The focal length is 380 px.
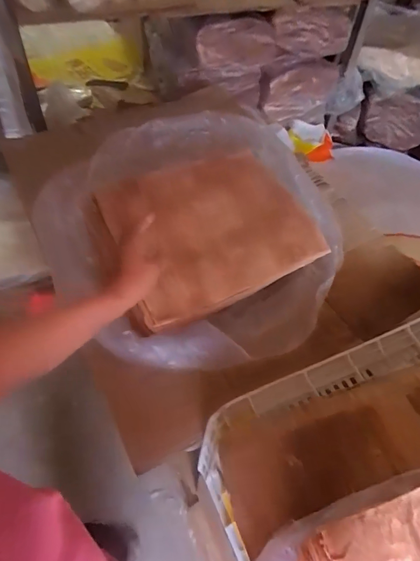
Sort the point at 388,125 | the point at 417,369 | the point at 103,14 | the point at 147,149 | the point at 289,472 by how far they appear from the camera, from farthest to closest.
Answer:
the point at 388,125, the point at 103,14, the point at 147,149, the point at 417,369, the point at 289,472

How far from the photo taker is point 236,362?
651 mm

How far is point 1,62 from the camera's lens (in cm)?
121.2

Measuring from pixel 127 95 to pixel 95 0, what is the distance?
0.530 m

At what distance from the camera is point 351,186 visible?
1.623 meters

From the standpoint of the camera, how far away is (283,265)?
72.7 centimetres

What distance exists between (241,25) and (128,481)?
58.38 inches

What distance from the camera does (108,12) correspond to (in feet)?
3.243

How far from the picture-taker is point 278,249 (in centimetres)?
73.3

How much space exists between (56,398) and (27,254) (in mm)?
537

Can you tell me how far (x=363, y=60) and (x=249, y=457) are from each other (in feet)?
5.013

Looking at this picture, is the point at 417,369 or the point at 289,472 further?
the point at 417,369

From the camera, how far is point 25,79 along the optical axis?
49.12 inches

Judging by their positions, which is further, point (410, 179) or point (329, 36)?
point (410, 179)

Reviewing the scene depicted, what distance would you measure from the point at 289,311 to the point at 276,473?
33.2cm

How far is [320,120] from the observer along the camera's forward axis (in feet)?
5.524

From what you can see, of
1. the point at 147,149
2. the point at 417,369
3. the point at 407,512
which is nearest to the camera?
the point at 407,512

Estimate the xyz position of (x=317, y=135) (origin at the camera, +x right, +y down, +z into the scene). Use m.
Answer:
(0.431, -0.582, 1.543)

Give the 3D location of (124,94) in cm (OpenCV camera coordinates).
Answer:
(-33.4, -72.8, 150.6)

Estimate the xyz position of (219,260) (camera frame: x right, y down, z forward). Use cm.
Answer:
(1.8, -3.6, 70.4)

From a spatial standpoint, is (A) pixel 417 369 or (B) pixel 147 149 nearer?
(A) pixel 417 369

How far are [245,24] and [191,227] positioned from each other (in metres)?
0.797

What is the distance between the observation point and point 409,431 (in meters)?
0.501
